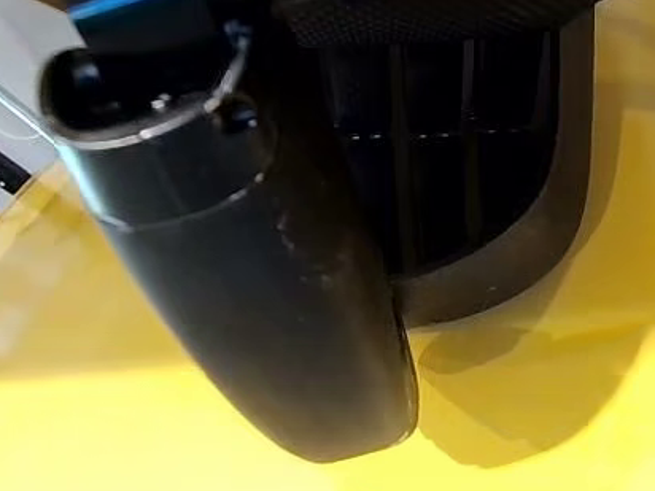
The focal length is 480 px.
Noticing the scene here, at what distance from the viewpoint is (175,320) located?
0.07 m

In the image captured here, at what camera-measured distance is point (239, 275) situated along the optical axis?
2.40 inches

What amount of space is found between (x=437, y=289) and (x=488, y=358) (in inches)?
1.49

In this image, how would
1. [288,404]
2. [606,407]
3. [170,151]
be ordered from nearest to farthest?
[170,151]
[288,404]
[606,407]

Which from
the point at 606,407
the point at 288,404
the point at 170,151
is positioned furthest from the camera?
the point at 606,407

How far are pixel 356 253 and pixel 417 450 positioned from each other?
8.3 centimetres

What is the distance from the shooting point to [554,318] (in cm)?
13.0

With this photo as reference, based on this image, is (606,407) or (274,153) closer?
(274,153)

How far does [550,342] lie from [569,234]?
3.2cm

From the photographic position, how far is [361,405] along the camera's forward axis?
78 mm

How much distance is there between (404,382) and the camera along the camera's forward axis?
8.5 centimetres

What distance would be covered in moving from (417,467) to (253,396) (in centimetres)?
7.1

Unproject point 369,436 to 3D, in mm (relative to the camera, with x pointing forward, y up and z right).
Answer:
(83, -32, 7)

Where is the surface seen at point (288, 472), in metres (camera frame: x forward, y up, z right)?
(0.148, -0.066, -0.011)

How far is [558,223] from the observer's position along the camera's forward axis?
0.11m

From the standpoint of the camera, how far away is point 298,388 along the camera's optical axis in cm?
7.3

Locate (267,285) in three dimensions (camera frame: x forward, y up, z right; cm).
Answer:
(6.2, -0.5, -0.7)

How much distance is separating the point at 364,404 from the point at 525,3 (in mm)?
64

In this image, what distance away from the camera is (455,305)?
113 mm

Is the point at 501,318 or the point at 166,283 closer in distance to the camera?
the point at 166,283

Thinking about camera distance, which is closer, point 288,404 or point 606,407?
point 288,404

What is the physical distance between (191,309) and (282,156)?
2.3cm

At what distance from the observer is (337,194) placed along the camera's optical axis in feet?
0.21
